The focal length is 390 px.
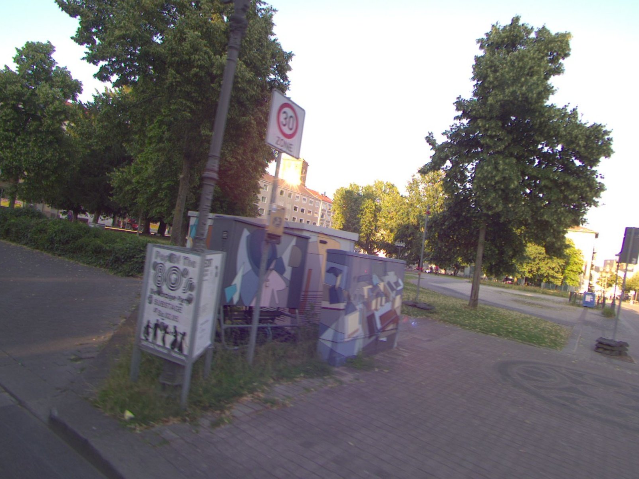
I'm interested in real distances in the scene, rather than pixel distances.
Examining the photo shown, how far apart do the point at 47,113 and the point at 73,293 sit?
28.5 m

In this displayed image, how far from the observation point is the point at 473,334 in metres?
8.49

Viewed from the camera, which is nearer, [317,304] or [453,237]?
[317,304]

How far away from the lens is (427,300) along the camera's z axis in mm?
13386

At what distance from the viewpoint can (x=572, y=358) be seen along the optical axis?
7534mm

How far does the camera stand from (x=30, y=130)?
30.5 m

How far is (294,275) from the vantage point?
5.58 meters

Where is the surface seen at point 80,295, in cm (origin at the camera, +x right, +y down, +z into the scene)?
(-449, 102, 774)

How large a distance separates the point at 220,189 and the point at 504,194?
17311mm

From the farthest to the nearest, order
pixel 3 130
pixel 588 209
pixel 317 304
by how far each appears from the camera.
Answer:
pixel 3 130 > pixel 588 209 > pixel 317 304

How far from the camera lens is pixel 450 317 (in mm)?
10266

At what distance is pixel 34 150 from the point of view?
30.4 metres

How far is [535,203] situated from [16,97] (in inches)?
1356

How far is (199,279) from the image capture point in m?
3.17

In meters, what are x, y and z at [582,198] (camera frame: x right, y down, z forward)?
(7.97, -1.21, 11.45)

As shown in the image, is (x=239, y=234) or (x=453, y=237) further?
(x=453, y=237)

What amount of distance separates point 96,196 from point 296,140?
39.2 m

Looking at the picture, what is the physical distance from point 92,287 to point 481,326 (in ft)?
29.3

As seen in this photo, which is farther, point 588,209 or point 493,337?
point 588,209

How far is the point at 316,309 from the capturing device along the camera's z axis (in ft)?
21.2

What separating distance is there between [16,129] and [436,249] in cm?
3176

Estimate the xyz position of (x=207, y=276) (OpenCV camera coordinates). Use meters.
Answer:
(-0.94, 0.30, 3.38)

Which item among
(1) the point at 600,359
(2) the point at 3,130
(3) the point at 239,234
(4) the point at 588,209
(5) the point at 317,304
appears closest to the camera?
(3) the point at 239,234
